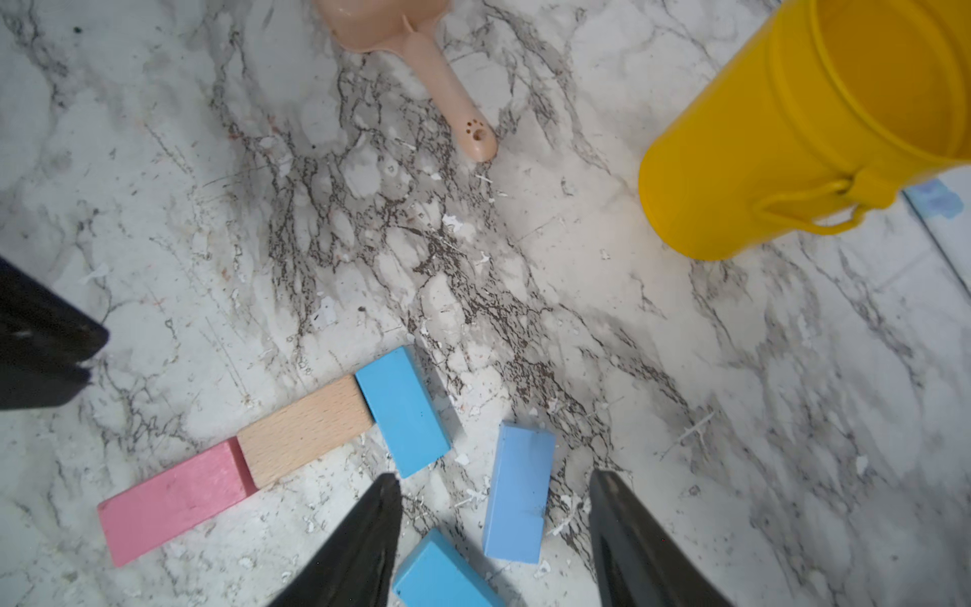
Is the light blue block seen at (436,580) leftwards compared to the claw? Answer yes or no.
Yes
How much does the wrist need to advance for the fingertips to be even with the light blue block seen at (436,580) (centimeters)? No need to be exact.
3 centimeters
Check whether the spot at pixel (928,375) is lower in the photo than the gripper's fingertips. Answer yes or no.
No
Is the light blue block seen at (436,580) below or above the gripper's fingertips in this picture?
Below
